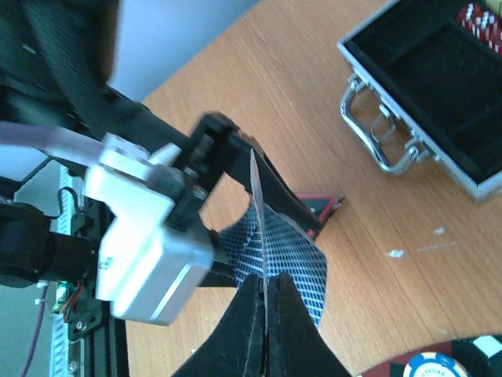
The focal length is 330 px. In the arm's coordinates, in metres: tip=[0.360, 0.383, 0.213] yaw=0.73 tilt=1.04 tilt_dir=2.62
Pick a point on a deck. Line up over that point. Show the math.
Deck: pixel (287, 265)
Spot straight below the gripper: (397, 321)
Offset right in the picture ≈ -0.024 m
Offset up in the picture ≈ 0.020 m
Picture right, in the arm's axes = (cos(yaw), sin(yaw)) = (cos(0.73), sin(0.73)) = (0.745, 0.667)
Picture up, in the arm's axes = (-sin(yaw), cos(yaw)) = (-0.667, 0.745)
Move = offset right * picture right + offset up * picture up = -0.024 * (0.745, 0.667) + 0.020 * (-0.667, 0.745) = (-0.031, -0.001) m
Goal = tip + move = (0.360, 0.383) + (-0.031, -0.001) = (0.329, 0.382) m
Length of the move = sqrt((-0.031)^2 + (-0.001)^2) = 0.031 m
Already lined up (within 0.02 m)? 0.031 >= 0.02, so no
